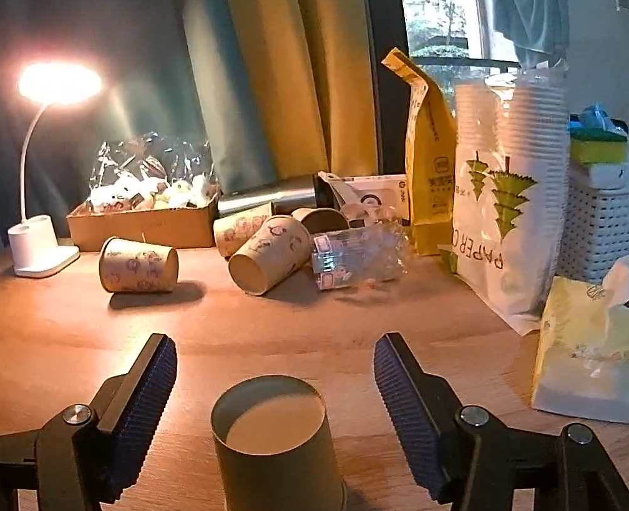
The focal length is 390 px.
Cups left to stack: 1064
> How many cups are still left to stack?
There are 1064 cups left to stack.
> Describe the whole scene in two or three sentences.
A gripper with two dark jaws reaches over a wooden table, with a plain cup between the jaws. Further back are several patterned paper cups lying on their sides, a low box of wrapped items and a small glowing lamp. Curtains and a window are behind the table, with a bag of stacked cups and a pack of tissues on the right.
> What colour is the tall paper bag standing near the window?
Yellow
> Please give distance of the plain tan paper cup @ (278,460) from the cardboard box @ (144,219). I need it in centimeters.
Roughly 49.9 centimeters.
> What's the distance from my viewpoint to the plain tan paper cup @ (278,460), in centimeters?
Close to 14.0 centimeters.
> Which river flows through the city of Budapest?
The Danube flows through Budapest.
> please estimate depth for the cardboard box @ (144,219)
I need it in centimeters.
Maybe 55.0 centimeters.
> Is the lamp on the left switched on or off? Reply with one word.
On
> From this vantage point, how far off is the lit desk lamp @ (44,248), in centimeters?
51.3 centimeters.
